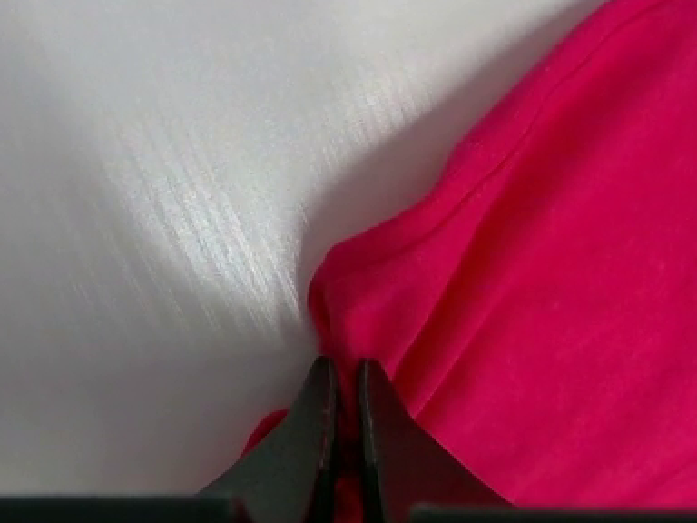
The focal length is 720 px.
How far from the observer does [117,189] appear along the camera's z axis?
130mm

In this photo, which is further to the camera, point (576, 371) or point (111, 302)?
point (576, 371)

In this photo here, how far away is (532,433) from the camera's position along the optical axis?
181mm

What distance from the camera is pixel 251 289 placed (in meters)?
0.144

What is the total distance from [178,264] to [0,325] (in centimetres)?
3.3

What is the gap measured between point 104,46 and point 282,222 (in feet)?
0.150

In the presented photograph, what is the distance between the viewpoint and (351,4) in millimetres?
144

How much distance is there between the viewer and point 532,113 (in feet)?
0.543

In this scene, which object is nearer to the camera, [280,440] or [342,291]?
[280,440]

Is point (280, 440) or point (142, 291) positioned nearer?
point (280, 440)

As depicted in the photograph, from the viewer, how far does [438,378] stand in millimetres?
166

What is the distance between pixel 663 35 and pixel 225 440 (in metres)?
0.146

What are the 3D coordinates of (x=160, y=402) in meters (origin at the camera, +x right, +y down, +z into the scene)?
(-0.037, 0.028, 0.140)

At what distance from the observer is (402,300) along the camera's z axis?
0.514 feet

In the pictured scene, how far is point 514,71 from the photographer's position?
163 millimetres

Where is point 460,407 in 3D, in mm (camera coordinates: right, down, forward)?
(27, 35, 171)

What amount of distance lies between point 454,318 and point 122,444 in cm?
7.7

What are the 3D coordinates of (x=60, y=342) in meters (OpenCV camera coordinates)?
(-0.052, 0.015, 0.130)

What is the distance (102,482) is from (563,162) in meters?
0.126

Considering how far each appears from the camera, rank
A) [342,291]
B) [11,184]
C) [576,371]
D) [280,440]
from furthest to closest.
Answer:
[576,371] → [342,291] → [11,184] → [280,440]

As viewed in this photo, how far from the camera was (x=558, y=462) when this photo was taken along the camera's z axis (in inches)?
7.26

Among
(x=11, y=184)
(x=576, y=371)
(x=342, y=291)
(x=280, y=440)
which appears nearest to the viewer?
(x=280, y=440)

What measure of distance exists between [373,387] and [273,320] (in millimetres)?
32
